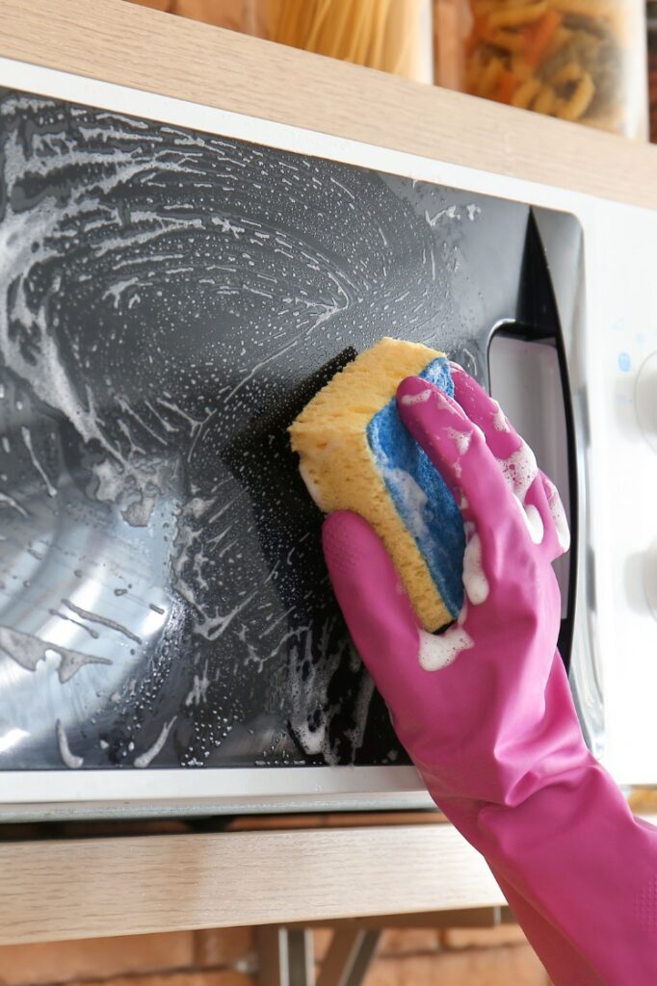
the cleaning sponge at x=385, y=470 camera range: 68 cm
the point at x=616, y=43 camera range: 90 cm
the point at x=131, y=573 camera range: 65 cm
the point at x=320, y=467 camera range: 69 cm
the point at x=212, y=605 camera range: 67 cm
